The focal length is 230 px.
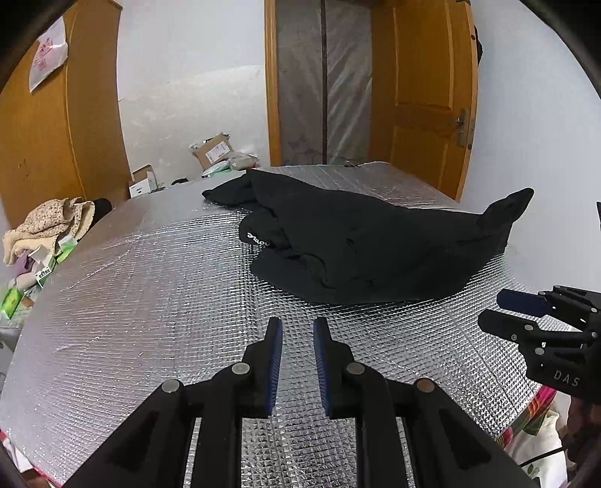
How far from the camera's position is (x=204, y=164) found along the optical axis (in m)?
1.17

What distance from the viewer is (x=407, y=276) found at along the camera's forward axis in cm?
23.6

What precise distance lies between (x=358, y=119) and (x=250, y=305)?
5.974ft

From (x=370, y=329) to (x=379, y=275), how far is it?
0.223ft

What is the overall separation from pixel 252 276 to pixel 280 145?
1313 millimetres

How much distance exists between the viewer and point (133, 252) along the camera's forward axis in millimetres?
330

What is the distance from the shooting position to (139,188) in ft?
3.85

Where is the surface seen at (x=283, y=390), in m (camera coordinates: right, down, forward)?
(-0.011, 0.095, 0.153)

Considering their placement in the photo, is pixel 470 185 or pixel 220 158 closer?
pixel 470 185

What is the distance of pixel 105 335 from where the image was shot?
0.19 meters

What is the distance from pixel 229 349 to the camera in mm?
186

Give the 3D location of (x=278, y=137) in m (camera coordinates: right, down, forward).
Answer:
(-0.123, -0.785, 1.295)

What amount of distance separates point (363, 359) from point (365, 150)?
1.88m

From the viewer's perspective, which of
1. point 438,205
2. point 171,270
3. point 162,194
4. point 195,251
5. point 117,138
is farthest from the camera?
point 117,138

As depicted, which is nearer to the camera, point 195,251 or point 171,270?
point 171,270

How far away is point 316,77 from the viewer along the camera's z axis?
1.28m

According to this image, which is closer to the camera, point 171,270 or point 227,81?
point 171,270

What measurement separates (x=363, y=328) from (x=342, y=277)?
2.54 inches

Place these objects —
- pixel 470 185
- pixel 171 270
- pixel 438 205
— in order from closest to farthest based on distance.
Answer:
pixel 171 270, pixel 438 205, pixel 470 185

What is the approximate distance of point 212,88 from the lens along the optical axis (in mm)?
1018

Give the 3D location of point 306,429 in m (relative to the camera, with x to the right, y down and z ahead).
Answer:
(0.006, 0.113, 0.127)

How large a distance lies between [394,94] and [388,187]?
3.670ft

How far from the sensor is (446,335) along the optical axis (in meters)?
0.18
